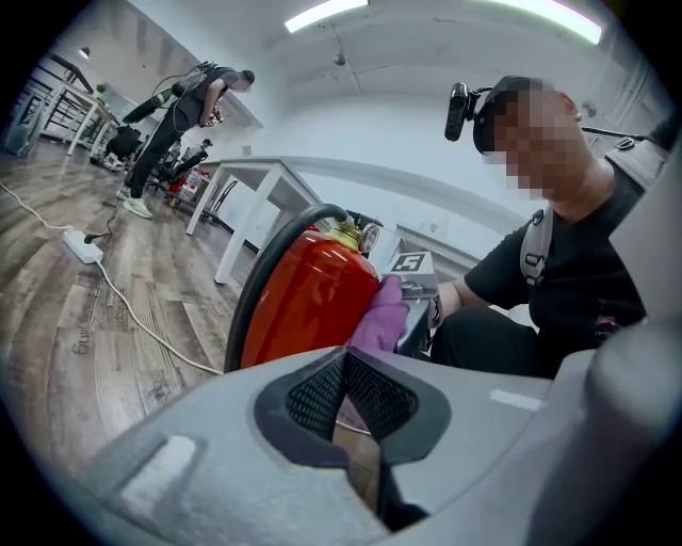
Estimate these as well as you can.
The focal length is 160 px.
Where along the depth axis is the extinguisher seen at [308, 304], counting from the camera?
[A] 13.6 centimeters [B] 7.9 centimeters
[A]
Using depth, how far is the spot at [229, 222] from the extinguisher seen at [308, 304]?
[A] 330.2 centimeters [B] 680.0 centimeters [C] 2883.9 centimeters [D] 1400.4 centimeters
[A]
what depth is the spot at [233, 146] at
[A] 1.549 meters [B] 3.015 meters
[B]
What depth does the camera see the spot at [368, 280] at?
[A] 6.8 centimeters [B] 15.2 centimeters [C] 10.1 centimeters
[B]
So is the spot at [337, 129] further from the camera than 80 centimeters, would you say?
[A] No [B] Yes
[B]
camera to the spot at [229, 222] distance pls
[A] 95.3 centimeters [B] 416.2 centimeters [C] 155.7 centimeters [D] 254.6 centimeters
[D]
